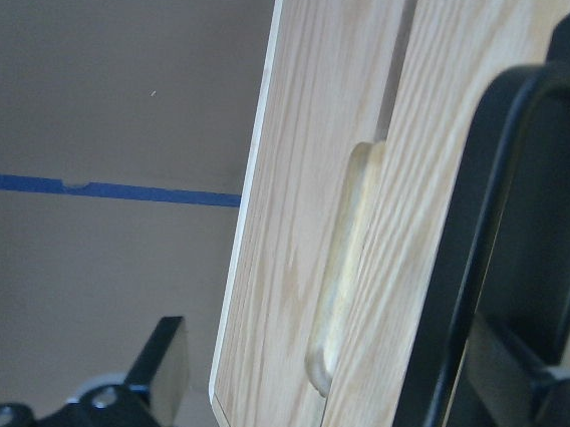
What's the depth to the recessed groove seen at column 350, row 259?
A: 2 inches B: 4 inches C: 9 inches D: 19 inches
=> C
What is the depth value of the spot at column 288, row 323?
A: 5 inches B: 11 inches
=> B
Which object has the greater depth, the spot at column 531, row 54 or the spot at column 150, row 69?
A: the spot at column 150, row 69 B: the spot at column 531, row 54
=> A
Guess how far the spot at column 176, row 124 is from the lens.
A: 25 inches B: 13 inches C: 7 inches D: 4 inches
=> B
